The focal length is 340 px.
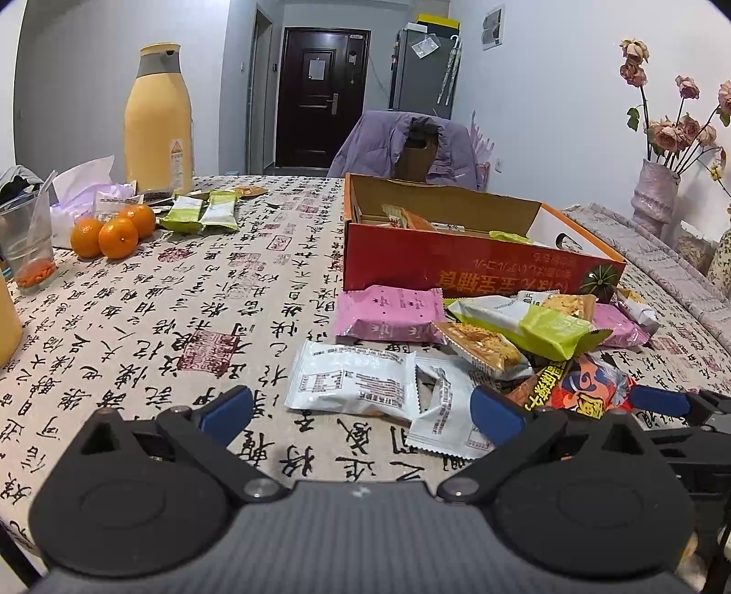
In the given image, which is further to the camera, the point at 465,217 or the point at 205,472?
the point at 465,217

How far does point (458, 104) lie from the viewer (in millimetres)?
2524

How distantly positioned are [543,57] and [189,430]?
78.52 inches

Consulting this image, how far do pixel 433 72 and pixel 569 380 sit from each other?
3.22 metres

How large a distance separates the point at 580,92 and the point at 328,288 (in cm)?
147.6

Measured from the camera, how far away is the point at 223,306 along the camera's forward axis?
280 mm

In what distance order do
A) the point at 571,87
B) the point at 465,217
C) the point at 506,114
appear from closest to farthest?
the point at 465,217
the point at 571,87
the point at 506,114

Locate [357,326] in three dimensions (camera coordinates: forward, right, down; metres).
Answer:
(0.252, -0.003, 0.016)

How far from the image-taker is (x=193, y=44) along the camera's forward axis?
6.104 feet

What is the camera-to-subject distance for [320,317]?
0.28 m

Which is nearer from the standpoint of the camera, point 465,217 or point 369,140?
point 465,217

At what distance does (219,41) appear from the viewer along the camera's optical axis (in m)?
1.90

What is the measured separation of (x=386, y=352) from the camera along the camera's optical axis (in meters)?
0.23

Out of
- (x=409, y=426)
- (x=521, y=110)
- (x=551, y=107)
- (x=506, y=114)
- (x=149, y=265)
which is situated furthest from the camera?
(x=506, y=114)

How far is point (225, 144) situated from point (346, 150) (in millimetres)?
1862

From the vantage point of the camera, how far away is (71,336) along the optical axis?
215 millimetres

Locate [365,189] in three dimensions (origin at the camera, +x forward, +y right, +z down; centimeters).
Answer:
(48.0, 0.4, -16.7)

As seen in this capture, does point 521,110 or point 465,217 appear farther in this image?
point 521,110

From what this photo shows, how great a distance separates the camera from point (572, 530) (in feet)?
0.13

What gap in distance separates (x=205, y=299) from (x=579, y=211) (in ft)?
3.48

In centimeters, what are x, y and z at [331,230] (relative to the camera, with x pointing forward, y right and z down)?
(45.9, -4.2, -10.2)

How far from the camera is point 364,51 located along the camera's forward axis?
146.33 inches

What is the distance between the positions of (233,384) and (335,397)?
6.9 centimetres
